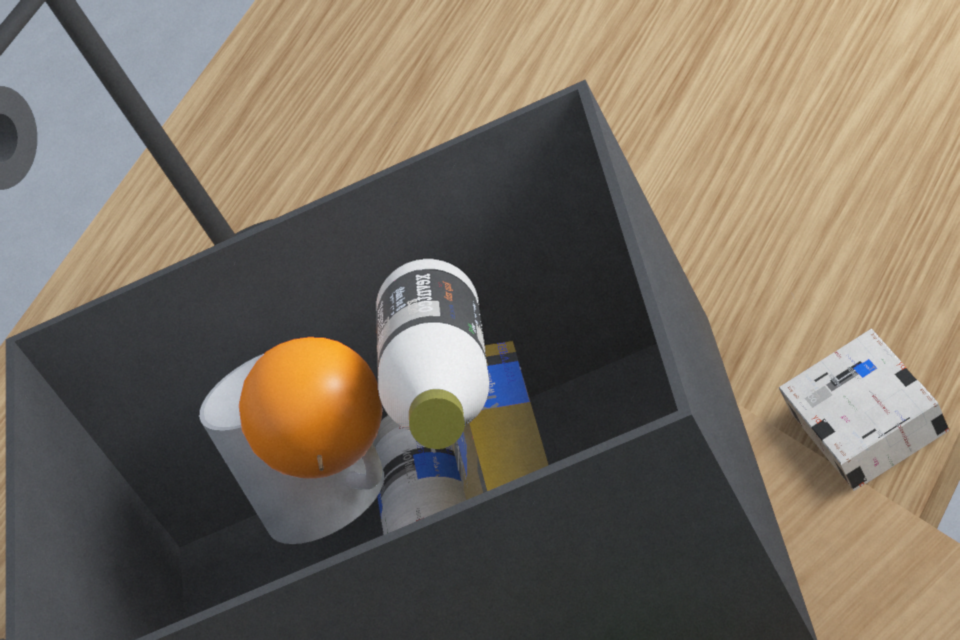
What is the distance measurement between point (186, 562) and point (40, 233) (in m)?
2.034

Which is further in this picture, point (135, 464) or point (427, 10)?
point (427, 10)

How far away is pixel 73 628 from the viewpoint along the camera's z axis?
4.600 ft

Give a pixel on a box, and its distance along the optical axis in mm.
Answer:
[864,409], 1439 mm

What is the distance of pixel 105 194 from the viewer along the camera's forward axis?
11.776 ft

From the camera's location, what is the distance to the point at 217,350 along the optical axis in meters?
1.534

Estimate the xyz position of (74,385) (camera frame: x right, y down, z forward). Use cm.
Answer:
(-26.0, 4.2, 153.5)

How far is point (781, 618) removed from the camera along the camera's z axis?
133.4 centimetres

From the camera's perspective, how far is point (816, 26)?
1.748 metres

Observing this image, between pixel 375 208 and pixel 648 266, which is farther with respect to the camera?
pixel 375 208

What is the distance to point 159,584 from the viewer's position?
157.4 centimetres

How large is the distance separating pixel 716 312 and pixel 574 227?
135 millimetres

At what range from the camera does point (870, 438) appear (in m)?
1.422

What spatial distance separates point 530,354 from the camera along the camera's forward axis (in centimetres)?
157.6

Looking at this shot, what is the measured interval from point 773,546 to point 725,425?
0.251 ft

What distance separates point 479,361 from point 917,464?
0.945 feet

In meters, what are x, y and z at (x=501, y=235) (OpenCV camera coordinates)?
(0.014, -0.053, 1.507)

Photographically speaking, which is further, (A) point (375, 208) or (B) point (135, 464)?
(B) point (135, 464)
